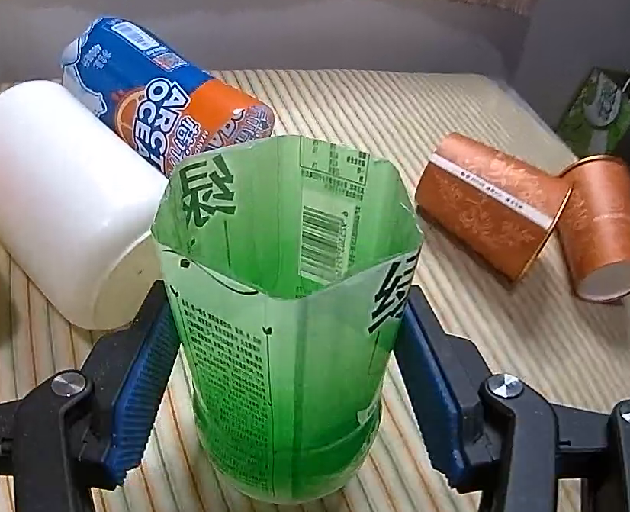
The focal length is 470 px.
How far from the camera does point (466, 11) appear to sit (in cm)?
43.3

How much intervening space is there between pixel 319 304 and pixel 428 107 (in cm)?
34.0

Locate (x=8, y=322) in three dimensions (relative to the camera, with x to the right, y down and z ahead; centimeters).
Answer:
(-13.2, 3.5, 17.3)

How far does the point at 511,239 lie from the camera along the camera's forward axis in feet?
0.80

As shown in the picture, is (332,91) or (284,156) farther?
(332,91)

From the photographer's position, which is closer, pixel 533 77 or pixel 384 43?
pixel 384 43

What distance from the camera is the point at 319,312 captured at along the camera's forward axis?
8.4 centimetres

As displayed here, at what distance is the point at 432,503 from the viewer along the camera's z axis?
18.2cm

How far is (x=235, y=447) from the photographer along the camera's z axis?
126mm

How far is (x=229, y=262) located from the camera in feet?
0.43

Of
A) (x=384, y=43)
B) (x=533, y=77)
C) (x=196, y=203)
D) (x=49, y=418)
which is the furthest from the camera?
(x=533, y=77)

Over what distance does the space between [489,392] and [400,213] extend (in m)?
0.05

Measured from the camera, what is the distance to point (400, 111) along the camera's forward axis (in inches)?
14.33

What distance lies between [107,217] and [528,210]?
205 millimetres

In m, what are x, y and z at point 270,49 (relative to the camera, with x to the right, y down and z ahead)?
(-0.037, -0.175, 0.373)

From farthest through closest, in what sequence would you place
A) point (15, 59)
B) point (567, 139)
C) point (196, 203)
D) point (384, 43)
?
point (567, 139) → point (384, 43) → point (15, 59) → point (196, 203)

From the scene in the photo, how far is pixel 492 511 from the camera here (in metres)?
0.06

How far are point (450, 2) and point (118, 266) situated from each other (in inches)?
16.66

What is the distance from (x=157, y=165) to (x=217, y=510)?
157 mm

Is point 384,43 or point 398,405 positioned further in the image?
point 384,43

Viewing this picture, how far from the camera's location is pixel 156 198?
0.16 metres

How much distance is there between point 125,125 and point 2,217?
0.275 feet

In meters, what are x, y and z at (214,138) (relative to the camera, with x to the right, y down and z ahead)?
(-0.045, -0.052, 0.200)
